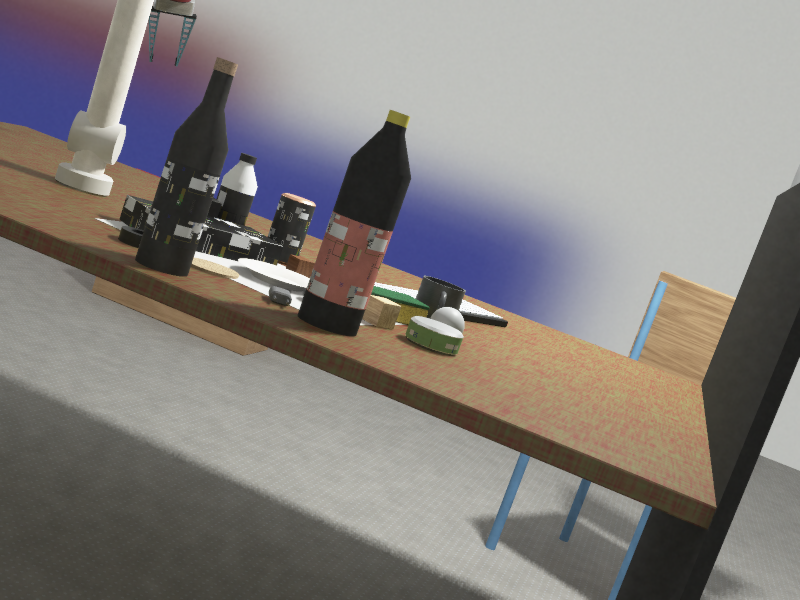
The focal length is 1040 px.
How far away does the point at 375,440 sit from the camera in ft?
11.324

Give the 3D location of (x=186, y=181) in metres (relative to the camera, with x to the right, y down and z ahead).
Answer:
(-0.289, -0.161, 1.414)

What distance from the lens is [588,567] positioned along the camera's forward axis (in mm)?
2944

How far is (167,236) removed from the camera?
1.425m

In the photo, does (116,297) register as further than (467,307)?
Yes

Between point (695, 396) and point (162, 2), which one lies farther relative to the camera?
point (162, 2)

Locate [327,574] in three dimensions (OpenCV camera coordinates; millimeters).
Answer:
(-159, 603, 2295)

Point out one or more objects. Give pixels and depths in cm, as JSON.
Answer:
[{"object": "bottle", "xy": [359, 231], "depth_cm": 140.7}, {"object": "can", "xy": [434, 336], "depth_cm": 155.0}]

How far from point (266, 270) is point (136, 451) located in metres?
1.092

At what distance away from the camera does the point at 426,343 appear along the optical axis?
1552mm

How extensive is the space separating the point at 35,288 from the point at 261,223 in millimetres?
1778

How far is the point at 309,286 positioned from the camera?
1444 millimetres

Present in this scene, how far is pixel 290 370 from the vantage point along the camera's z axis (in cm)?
398.2

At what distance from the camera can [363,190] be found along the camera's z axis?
140.1 cm

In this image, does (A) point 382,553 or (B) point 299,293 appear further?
(A) point 382,553

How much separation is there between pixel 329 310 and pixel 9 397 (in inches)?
61.64

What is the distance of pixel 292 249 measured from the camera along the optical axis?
1.897m

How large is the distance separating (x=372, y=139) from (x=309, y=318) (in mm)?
259
